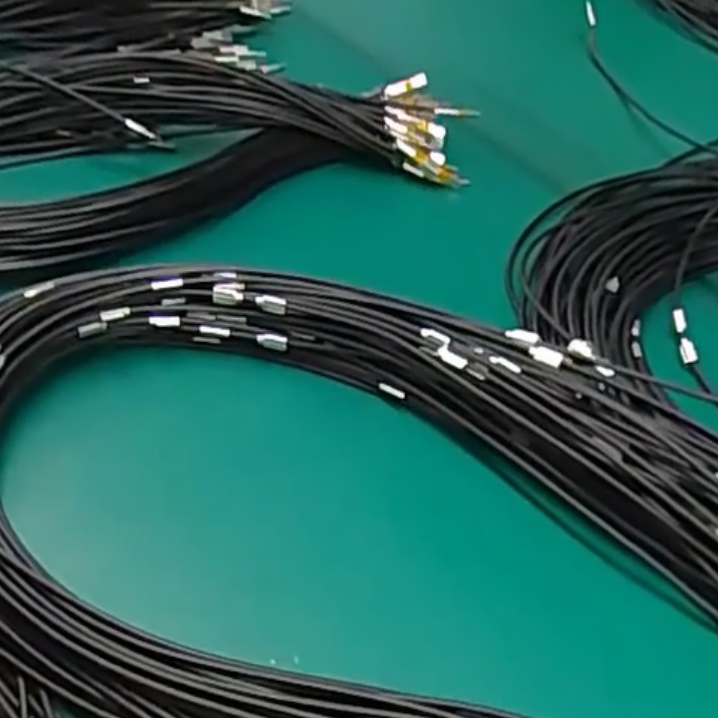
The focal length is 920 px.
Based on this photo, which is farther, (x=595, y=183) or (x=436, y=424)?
(x=595, y=183)

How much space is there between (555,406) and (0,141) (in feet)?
1.568

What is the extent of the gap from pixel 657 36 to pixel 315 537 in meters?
0.751

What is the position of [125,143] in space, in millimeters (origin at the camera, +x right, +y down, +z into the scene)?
(-179, -164, 707)

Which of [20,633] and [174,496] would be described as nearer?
[20,633]

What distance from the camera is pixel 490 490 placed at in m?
0.503

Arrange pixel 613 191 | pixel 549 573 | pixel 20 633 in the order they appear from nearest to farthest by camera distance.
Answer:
pixel 20 633, pixel 549 573, pixel 613 191

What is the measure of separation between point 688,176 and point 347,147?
268mm

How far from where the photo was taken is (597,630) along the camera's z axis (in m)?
0.474

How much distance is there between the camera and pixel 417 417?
523mm

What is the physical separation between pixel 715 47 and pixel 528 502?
0.700 metres

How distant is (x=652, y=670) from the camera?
1.499 feet

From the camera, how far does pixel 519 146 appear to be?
74.4cm

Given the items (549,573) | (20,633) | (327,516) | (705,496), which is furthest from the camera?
(327,516)

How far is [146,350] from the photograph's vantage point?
0.531 m

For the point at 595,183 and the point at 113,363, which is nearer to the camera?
the point at 113,363

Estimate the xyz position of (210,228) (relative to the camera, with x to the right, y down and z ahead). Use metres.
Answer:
(-0.105, -0.091, 0.650)

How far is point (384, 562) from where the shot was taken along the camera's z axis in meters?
0.535

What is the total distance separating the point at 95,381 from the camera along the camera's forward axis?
52.0 cm

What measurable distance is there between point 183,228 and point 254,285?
13.6 cm

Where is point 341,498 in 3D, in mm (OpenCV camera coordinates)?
(-11, 83, 538)

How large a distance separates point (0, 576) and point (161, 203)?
30.7 centimetres

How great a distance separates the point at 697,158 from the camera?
2.615ft
